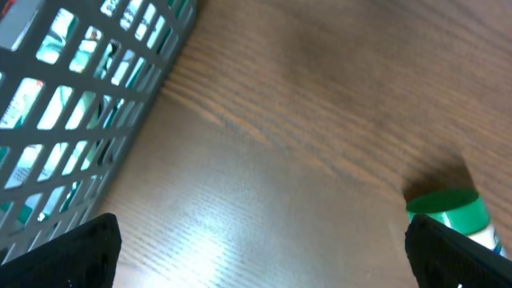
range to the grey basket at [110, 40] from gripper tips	17 cm
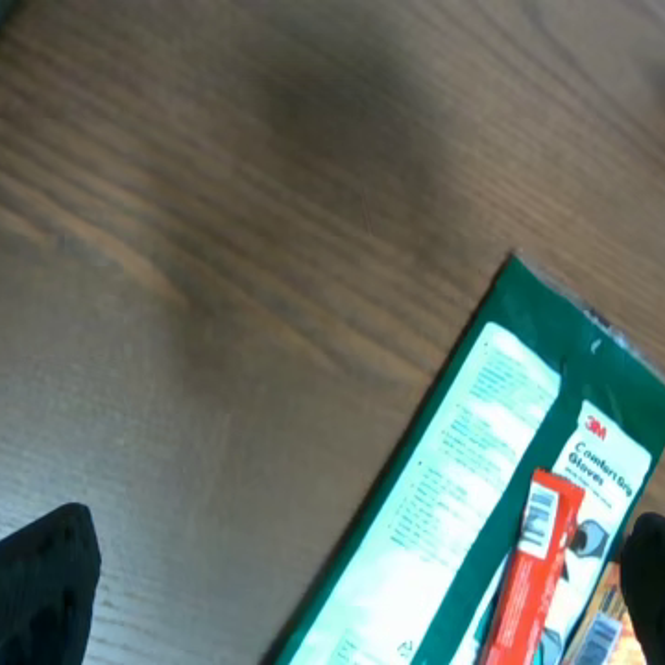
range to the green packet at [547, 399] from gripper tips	24 cm
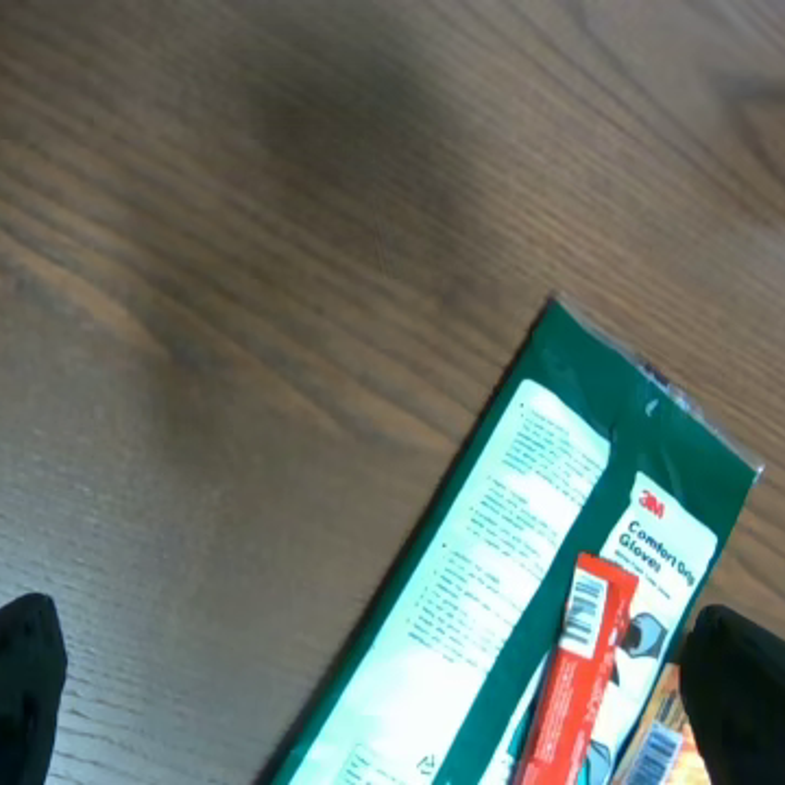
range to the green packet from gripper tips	24 cm
